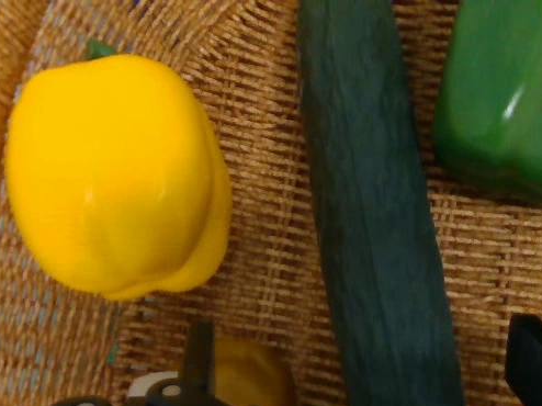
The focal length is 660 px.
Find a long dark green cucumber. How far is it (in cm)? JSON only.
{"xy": [371, 199], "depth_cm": 21.1}
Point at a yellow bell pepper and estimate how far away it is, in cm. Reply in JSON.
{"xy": [113, 177], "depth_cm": 20.5}
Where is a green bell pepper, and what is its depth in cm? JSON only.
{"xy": [529, 88], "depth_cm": 18.8}
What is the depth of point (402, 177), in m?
0.213
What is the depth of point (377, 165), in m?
0.213
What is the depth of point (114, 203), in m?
0.206
